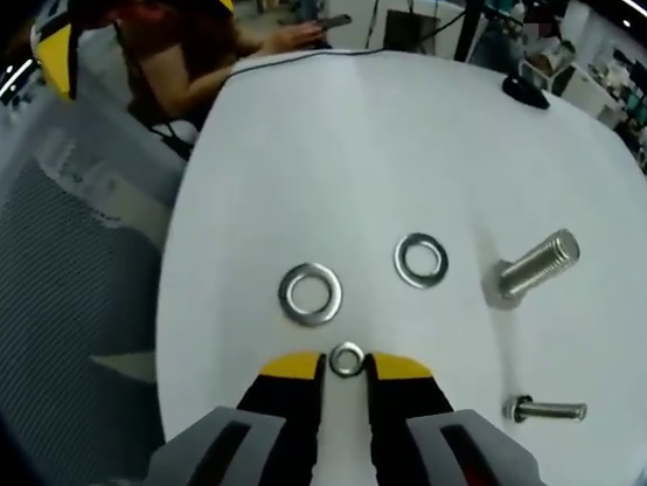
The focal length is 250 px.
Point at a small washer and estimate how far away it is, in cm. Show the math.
Position in the image: (416, 240)
Edge pixels: (400, 240), (441, 281)
Size in pixels = √((441 − 400)² + (281 − 240)²) = 58 px
Actual size ≈ 3.6 cm
Distance = focal length × actual size / size in pixels = 250 × 3.6 / 58 = 15.5 cm
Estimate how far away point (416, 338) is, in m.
0.127
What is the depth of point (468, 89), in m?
0.259
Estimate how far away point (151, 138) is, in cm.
15.6
